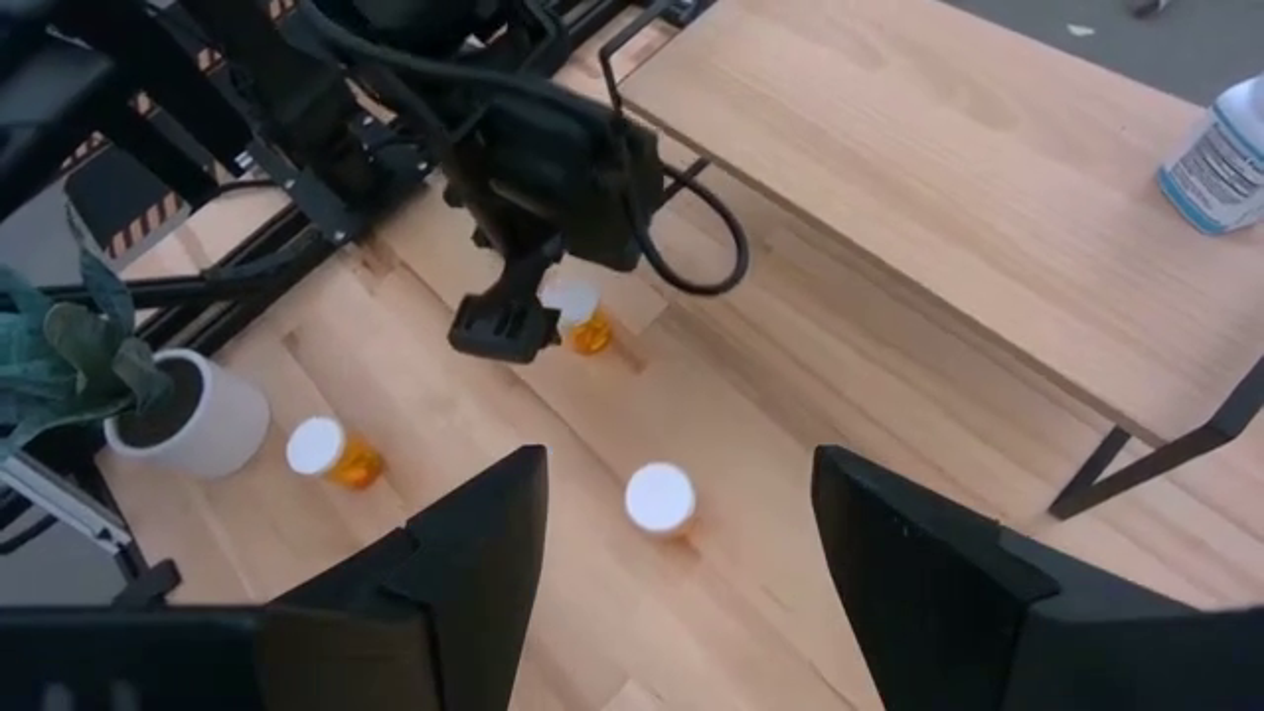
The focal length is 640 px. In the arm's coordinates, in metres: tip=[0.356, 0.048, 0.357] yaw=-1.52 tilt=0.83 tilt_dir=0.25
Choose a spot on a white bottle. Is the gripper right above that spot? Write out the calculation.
White bottle: at (1213, 170)
Going straight down, the gripper lands at: (761, 618)
Offset right in the picture ≈ 0.248 m
Offset up in the picture ≈ 0.194 m
Picture right, in the arm's axes = (cos(yaw), sin(yaw)) = (cos(-1.52), sin(-1.52)) = (0.051, -0.999)
Picture up, in the arm's axes = (-sin(yaw), cos(yaw)) = (0.999, 0.051)
Move = offset right · picture right + offset up · picture up = 0.248 · (0.051, -0.999) + 0.194 · (0.999, 0.051) = (0.206, -0.238) m
New position = tip + move = (0.356, 0.048) + (0.206, -0.238) = (0.562, -0.190) m
Length of the move = √(0.206² + (-0.238)²) = 0.315 m
Lined up (within 0.02 m)? 0.315 ≥ 0.02, so no
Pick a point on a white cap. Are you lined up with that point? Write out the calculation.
White cap: at (660, 500)
Going straight down, the gripper lands at: (761, 618)
Offset right in the picture ≈ -0.057 m
Offset up in the picture ≈ 0.068 m
Picture right, in the arm's axes = (cos(yaw), sin(yaw)) = (cos(-1.52), sin(-1.52)) = (0.051, -0.999)
Picture up, in the arm's axes = (-sin(yaw), cos(yaw)) = (0.999, 0.051)
Move = offset right · picture right + offset up · picture up = -0.057 · (0.051, -0.999) + 0.068 · (0.999, 0.051) = (0.065, 0.060) m
New position = tip + move = (0.356, 0.048) + (0.065, 0.060) = (0.421, 0.108) m
Length of the move = √(0.065² + 0.060²) = 0.088 m
Lined up (within 0.02 m)? 0.088 ≥ 0.02, so no
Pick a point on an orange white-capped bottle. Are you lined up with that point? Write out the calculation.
Orange white-capped bottle: at (577, 322)
Going straight down, the gripper lands at: (761, 618)
Offset right in the picture ≈ -0.121 m
Offset up in the picture ≈ 0.215 m
Picture right, in the arm's axes = (cos(yaw), sin(yaw)) = (cos(-1.52), sin(-1.52)) = (0.051, -0.999)
Picture up, in the arm's axes = (-sin(yaw), cos(yaw)) = (0.999, 0.051)
Move = offset right · picture right + offset up · picture up = -0.121 · (0.051, -0.999) + 0.215 · (0.999, 0.051) = (0.209, 0.132) m
New position = tip + move = (0.356, 0.048) + (0.209, 0.132) = (0.565, 0.180) m
Length of the move = √(0.209² + 0.132²) = 0.247 m
Lined up (within 0.02 m)? 0.247 ≥ 0.02, so no
